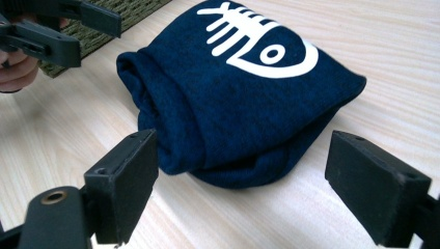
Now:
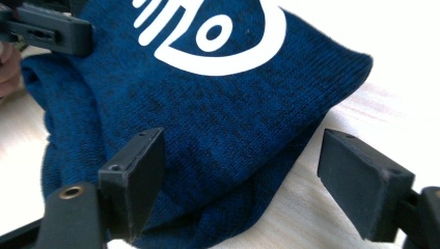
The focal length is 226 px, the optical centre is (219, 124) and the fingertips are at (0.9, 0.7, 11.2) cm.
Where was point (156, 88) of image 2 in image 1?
[232, 80]
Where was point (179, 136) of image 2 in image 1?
[245, 109]
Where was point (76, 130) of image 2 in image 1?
[172, 100]
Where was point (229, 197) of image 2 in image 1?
[274, 150]
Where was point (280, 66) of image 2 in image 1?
[314, 76]
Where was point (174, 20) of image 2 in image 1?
[240, 43]
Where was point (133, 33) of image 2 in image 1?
[206, 47]
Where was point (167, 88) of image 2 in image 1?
[240, 81]
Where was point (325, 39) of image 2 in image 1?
[340, 65]
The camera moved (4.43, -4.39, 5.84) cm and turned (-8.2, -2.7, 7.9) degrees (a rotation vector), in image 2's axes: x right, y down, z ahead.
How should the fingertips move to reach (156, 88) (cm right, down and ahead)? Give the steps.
In image 1: (232, 80)
Lens distortion: small
Corrected for the turn = (232, 80) rotated by (8.2, 2.7, -7.9) degrees = (235, 43)
Shift in x = 235 - 156 = 79 px
Pixels from centre = 235 - 219 = 16 px
Depth = (focal length * move right - pixels from centre * move ahead) / shift = (226 * 4.43 - 16 * 5.84) / 79 = (1001.18 - 93.44) / 79 = 907.74 / 79 = 11.5 cm
Right of the camera = (x - centre x) * depth / focal length = (156 - 219) * 11.5 / 226 = -3.2 cm
Down from the camera = (y - centre y) * depth / focal length = (88 - 124) * 11.5 / 226 = -1.8 cm
Offset = (right, down, depth) - fingertips = (-3.2, -1.8, 11.5) - (0.9, 0.7, 11.2) = (-4.1, -2.5, 0.3) cm
Would closing now pinch that exact spot? no
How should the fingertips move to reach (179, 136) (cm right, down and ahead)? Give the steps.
In image 1: (245, 109)
Lens distortion: small
Corrected for the turn = (245, 109) rotated by (8.2, 2.7, -7.9) degrees = (252, 72)
Shift in x = 252 - 179 = 73 px
Pixels from centre = 252 - 219 = 33 px
Depth = (focal length * move right - pixels from centre * move ahead) / shift = (226 * 4.43 - 33 * 5.84) / 73 = (1001.18 - 192.72) / 73 = 808.46 / 73 = 11.1 cm
Right of the camera = (x - centre x) * depth / focal length = (179 - 219) * 11.1 / 226 = -2.0 cm
Down from the camera = (y - centre y) * depth / focal length = (136 - 124) * 11.1 / 226 = 0.6 cm
Offset = (right, down, depth) - fingertips = (-2.0, 0.6, 11.1) - (0.9, 0.7, 11.2) = (-2.9, -0.1, -0.1) cm
Would closing now pinch that exact spot? maybe
